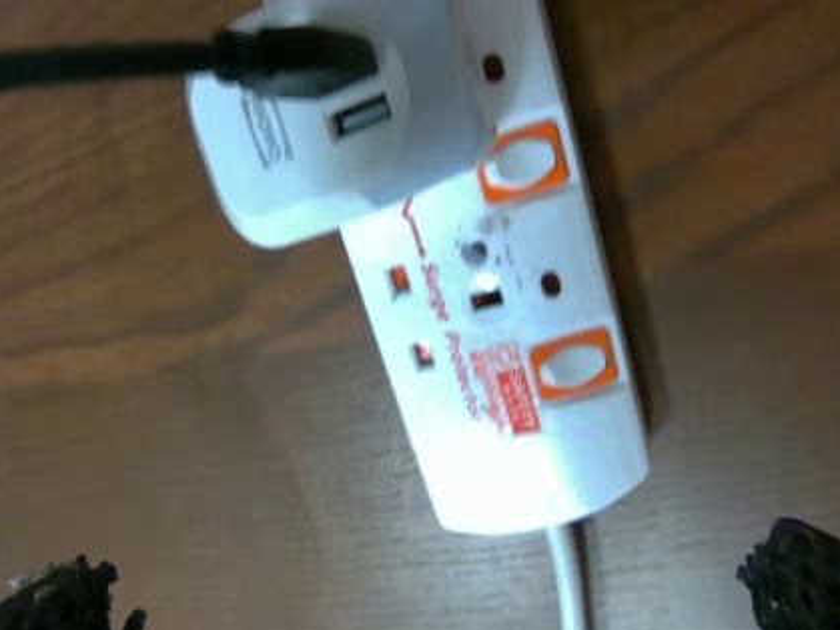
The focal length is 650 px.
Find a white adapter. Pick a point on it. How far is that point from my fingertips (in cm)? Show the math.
Where the fingertips would meet: pixel (405, 597), depth ≈ 9.5 cm
White adapter: pixel (317, 161), depth ≈ 14.0 cm
Forward = object depth − fingertip depth = 14.0 − 9.5 = 4.5 cm
Right of the fingertips ≈ -1.9 cm
Down from the fingertips ≈ -7.7 cm
Straight-line distance = √(forward² + right² + down²) = √(4.5² + (-1.9)² + (-7.7)²) = 9.1 cm
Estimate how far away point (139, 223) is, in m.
0.235
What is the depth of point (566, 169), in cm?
16.2
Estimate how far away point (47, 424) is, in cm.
28.7
